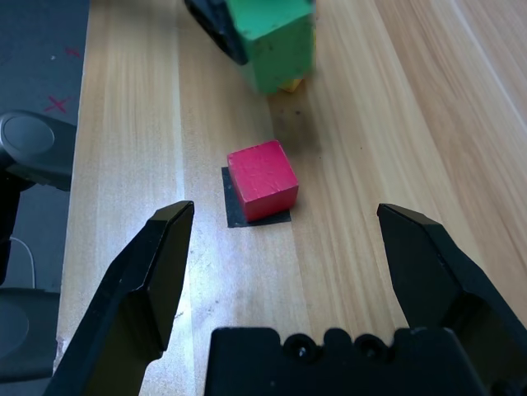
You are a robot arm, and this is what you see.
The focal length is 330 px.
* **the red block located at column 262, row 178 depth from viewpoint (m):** 0.22
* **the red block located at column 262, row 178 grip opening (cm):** 4
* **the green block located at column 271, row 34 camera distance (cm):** 17
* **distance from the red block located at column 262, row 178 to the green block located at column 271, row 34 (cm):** 9
